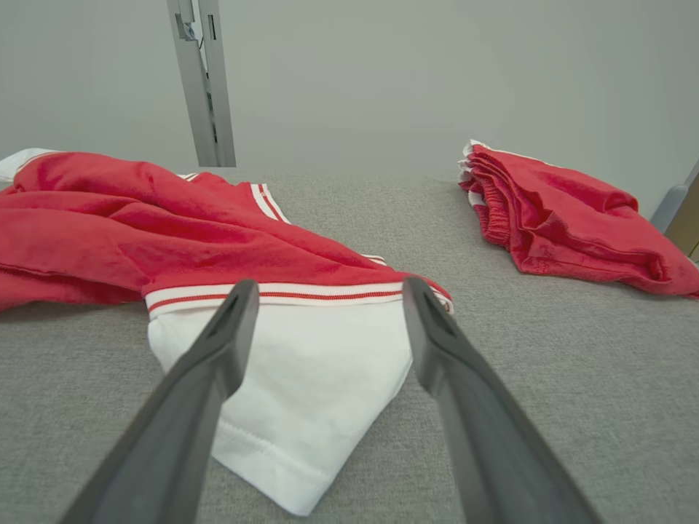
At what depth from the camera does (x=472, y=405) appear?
7.2 centimetres

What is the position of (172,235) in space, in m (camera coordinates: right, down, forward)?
(-0.107, -0.016, 0.208)

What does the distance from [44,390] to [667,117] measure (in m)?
1.01

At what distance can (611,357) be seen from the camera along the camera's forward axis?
8.75 inches

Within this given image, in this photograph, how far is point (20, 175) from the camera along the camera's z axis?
0.764ft

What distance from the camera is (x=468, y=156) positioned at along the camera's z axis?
363 millimetres

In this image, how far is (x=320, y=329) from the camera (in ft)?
0.57

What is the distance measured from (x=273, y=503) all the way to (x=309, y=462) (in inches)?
0.89

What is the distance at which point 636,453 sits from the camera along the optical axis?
17.8 centimetres

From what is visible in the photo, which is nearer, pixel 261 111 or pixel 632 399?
pixel 632 399

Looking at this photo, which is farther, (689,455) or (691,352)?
(691,352)

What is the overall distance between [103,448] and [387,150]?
669 mm

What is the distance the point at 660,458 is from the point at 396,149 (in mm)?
626

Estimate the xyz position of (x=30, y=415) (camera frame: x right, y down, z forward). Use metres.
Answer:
(-0.152, 0.074, 0.155)

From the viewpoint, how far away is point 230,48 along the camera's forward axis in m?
0.58

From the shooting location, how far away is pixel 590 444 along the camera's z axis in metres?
0.18

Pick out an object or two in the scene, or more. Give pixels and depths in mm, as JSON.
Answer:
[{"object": "white sleeve", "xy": [301, 379], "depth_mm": 161}]
